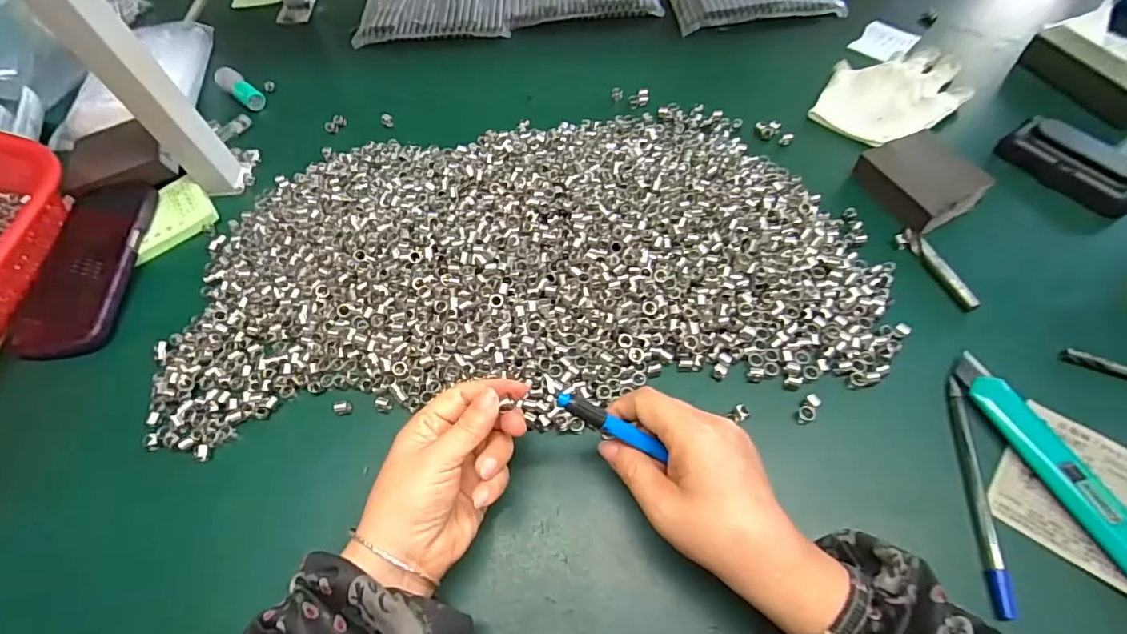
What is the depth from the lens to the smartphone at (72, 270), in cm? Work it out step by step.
Edge pixels: (134, 182), (44, 360)
True span across the view: about 17.1 cm
Span in the image = sqrt((134 - 44)^2 + (360 - 182)^2) = 199 px
Focal length: about 510 px
Depth = focal length * true span / span in the image = 510 * 17.1 / 199 = 43.8 cm
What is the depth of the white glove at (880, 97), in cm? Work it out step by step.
Edge pixels: (807, 113), (974, 91)
True span across the view: about 16.3 cm
Span in the image = sqrt((974 - 807)^2 + (113 - 91)^2) = 168 px
Depth = focal length * true span / span in the image = 510 * 16.3 / 168 = 49.5 cm
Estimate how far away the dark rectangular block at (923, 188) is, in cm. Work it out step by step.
Edge pixels: (885, 143), (963, 214)
True span across the view: about 8.8 cm
Span in the image = sqrt((963 - 885)^2 + (214 - 143)^2) = 105 px
Depth = focal length * true span / span in the image = 510 * 8.8 / 105 = 42.7 cm
